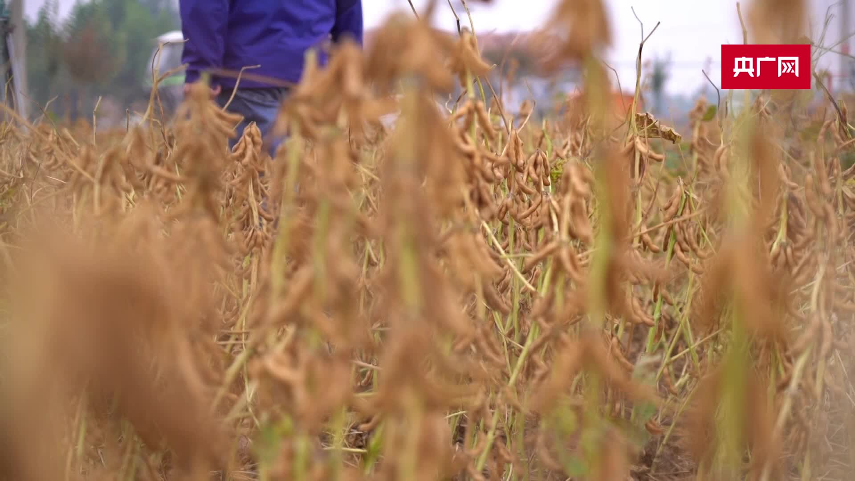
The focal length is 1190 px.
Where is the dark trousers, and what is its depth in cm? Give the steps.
Position in the image: (256, 112)
Opposite edges: (238, 88), (280, 144)
Apparent span = sqrt((280 - 238)^2 + (144 - 88)^2) = 70 px
Real span ≈ 19.0 cm
Distance = focal length * real span / apparent span = 1190 * 19.0 / 70 = 323.0 cm
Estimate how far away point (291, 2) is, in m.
3.218
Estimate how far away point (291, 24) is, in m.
3.255
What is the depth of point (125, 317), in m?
1.516
